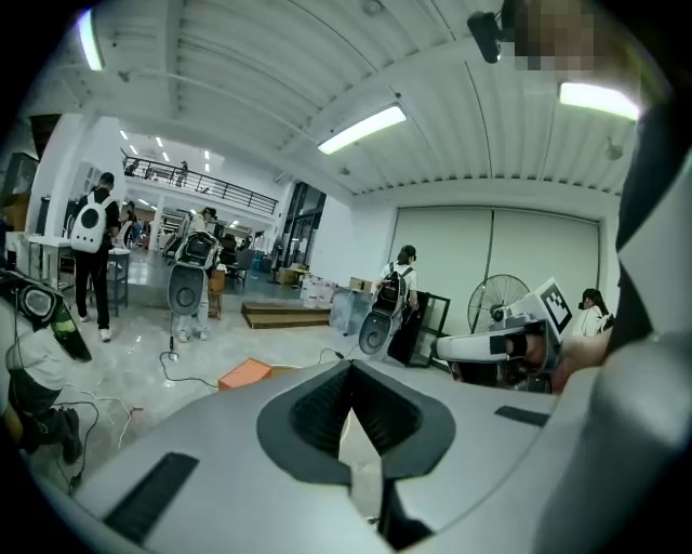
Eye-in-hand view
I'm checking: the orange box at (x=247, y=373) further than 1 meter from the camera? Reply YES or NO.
NO
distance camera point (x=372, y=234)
333.2 centimeters
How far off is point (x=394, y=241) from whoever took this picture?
318.5 centimeters
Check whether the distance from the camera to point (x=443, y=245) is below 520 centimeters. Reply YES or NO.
YES
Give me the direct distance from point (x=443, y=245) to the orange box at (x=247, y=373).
298.8 centimeters
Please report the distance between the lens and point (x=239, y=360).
136.8 centimeters
